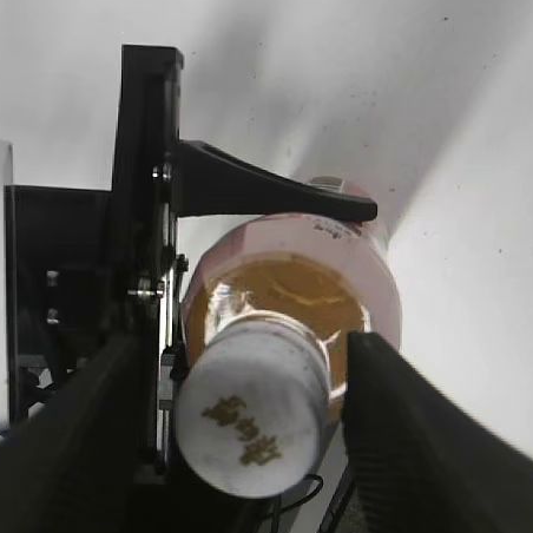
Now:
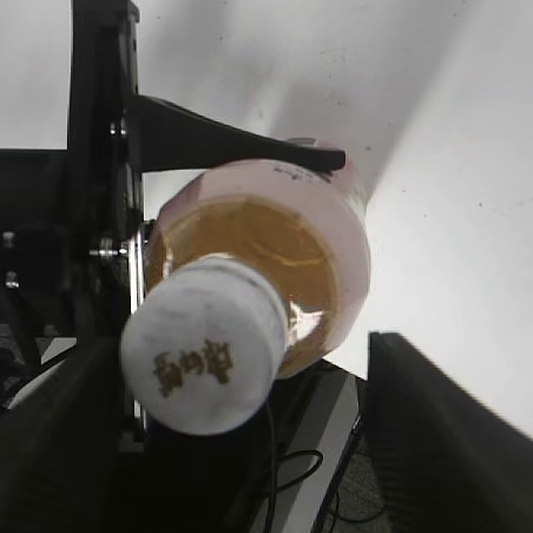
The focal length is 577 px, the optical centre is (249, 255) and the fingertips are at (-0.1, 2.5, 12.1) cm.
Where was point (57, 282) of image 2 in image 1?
[96, 321]
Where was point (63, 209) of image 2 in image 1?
[105, 249]
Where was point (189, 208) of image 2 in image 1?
[233, 262]
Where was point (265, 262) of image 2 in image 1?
[307, 319]
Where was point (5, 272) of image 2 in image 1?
[46, 309]
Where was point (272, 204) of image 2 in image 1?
[315, 264]
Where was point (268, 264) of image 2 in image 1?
[309, 321]
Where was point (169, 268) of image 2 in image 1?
[212, 320]
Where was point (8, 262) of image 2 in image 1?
[51, 299]
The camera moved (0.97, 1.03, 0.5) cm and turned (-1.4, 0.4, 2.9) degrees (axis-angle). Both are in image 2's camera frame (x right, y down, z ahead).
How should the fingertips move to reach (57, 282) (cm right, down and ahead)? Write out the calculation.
Same point in image 1: (96, 321)
Lens distortion: small
Corrected for the turn = (96, 321) rotated by (1.4, -0.4, -2.9) degrees = (95, 315)
Parallax in x = 95 - 57 = 38 px
Pixels from centre = 95 - 249 = -154 px
Depth = (focal length * move right - pixels from centre * move ahead) / parallax = (577 * 0.97 - (-154) * 0.5) / 38 = (559.69 - (-77)) / 38 = 636.69 / 38 = 16.8 cm
Right of the camera = (x - centre x) * depth / focal length = (57 - 249) * 16.8 / 577 = -5.6 cm
Down from the camera = (y - centre y) * depth / focal length = (282 - 255) * 16.8 / 577 = 0.8 cm
Offset = (right, down, depth) - fingertips = (-5.6, 0.8, 16.8) - (-0.1, 2.5, 12.1) = (-5.5, -1.7, 4.7) cm
Between the fingers? no
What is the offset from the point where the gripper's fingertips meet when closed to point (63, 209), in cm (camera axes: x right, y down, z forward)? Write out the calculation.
Same point in image 1: (105, 249)
Lens distortion: small
Corrected for the turn = (105, 249) rotated by (1.4, -0.4, -2.9) degrees = (100, 242)
Parallax in x = 100 - 63 = 37 px
Pixels from centre = 100 - 249 = -149 px
Depth = (focal length * move right - pixels from centre * move ahead) / parallax = (577 * 0.97 - (-149) * 0.5) / 37 = (559.69 - (-74.5)) / 37 = 634.19 / 37 = 17.1 cm
Right of the camera = (x - centre x) * depth / focal length = (63 - 249) * 17.1 / 577 = -5.5 cm
Down from the camera = (y - centre y) * depth / focal length = (209 - 255) * 17.1 / 577 = -1.4 cm
Offset = (right, down, depth) - fingertips = (-5.5, -1.4, 17.1) - (-0.1, 2.5, 12.1) = (-5.4, -3.9, 5.0) cm
Between the fingers? no
